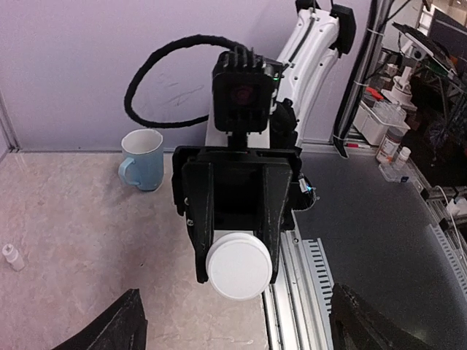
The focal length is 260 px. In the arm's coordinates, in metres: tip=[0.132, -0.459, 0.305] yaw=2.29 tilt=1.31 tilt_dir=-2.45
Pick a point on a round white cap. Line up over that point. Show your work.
Round white cap: pixel (238, 265)
Spot straight below the gripper: below the picture
Offset right in the picture ≈ 0.000 m
Offset up in the picture ≈ 0.017 m
Picture right, in the arm's axes = (cos(yaw), sin(yaw)) = (cos(2.29), sin(2.29)) = (-0.659, 0.752)
Picture up, in the arm's axes = (-sin(yaw), cos(yaw)) = (-0.752, -0.659)
Move = offset right × picture right + offset up × picture up = 0.000 × (-0.659, 0.752) + 0.017 × (-0.752, -0.659) = (-0.013, -0.011) m
New position = tip + move = (0.132, -0.459) + (-0.013, -0.011) = (0.119, -0.470) m
Distance to move = √((-0.013)² + (-0.011)²) = 0.017 m
Already lined up (within 0.02 m)? 0.017 < 0.02, so yes
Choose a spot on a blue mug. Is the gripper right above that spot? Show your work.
Blue mug: pixel (141, 168)
Spot straight below the gripper: below the picture
Offset right in the picture ≈ -0.154 m
Offset up in the picture ≈ 0.324 m
Picture right, in the arm's axes = (cos(yaw), sin(yaw)) = (cos(2.29), sin(2.29)) = (-0.659, 0.752)
Picture up, in the arm's axes = (-sin(yaw), cos(yaw)) = (-0.752, -0.659)
Move = offset right × picture right + offset up × picture up = -0.154 × (-0.659, 0.752) + 0.324 × (-0.752, -0.659) = (-0.142, -0.329) m
New position = tip + move = (0.132, -0.459) + (-0.142, -0.329) = (-0.010, -0.788) m
Distance to move = √((-0.142)² + (-0.329)²) = 0.358 m
Lined up (within 0.02 m)? 0.358 ≥ 0.02, so no
